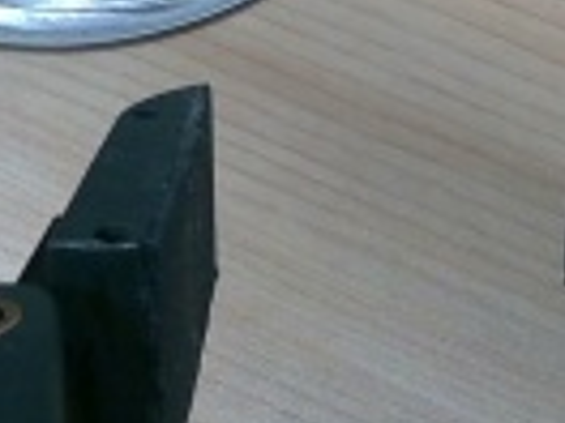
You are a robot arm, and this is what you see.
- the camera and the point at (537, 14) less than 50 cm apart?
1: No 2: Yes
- 2: Yes
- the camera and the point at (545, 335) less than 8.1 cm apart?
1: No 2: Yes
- 1: No
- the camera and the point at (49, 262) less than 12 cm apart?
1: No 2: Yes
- 2: Yes
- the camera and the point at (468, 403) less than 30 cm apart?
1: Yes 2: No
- 1: Yes
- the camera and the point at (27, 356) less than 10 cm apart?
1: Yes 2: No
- 1: Yes
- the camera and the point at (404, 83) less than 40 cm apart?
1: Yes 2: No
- 1: Yes
